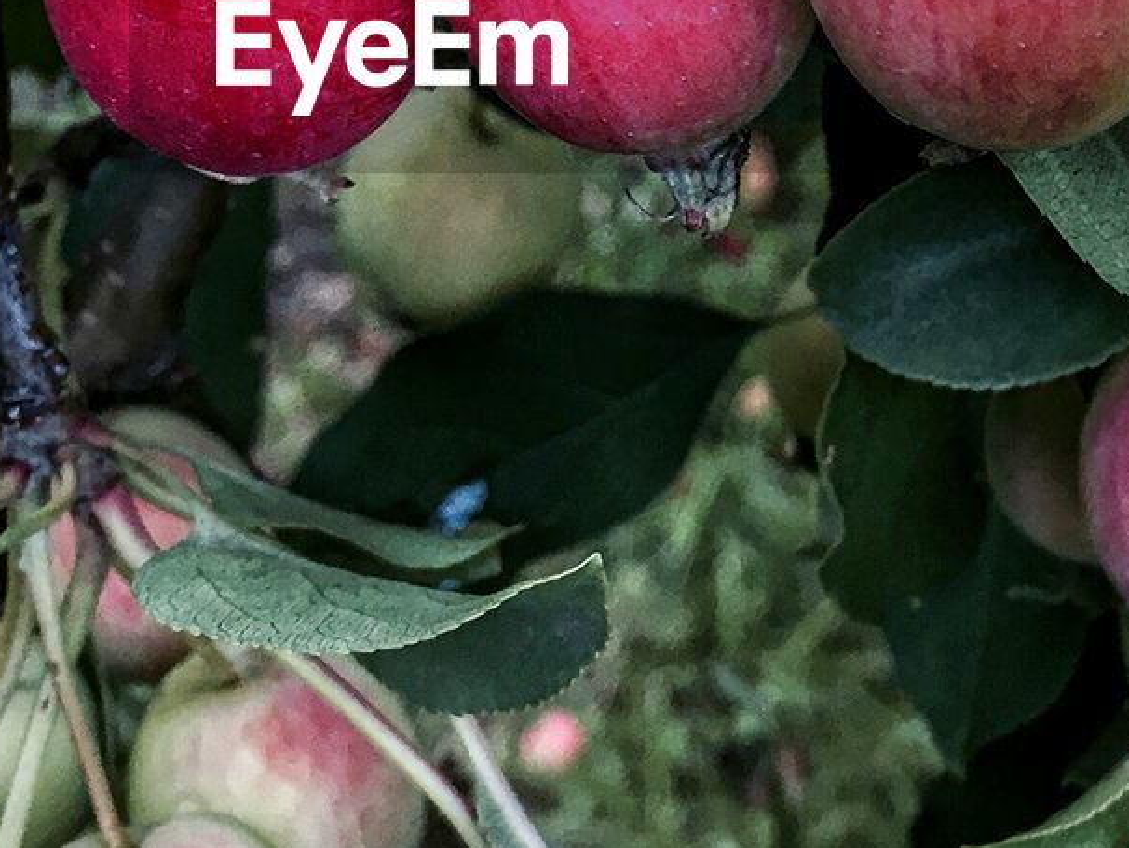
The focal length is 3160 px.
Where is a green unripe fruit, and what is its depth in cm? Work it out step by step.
Location: (457, 205)
Opposite edges: (340, 232), (582, 177)
Span in the image = √((582 - 340)² + (232 - 177)²) = 248 px
True span ≈ 2.7 cm
Depth = focal length × true span / span in the image = 3160 × 2.7 / 248 = 34.4 cm
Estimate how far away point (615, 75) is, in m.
0.225
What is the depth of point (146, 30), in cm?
22.9
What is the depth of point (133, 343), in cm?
35.3
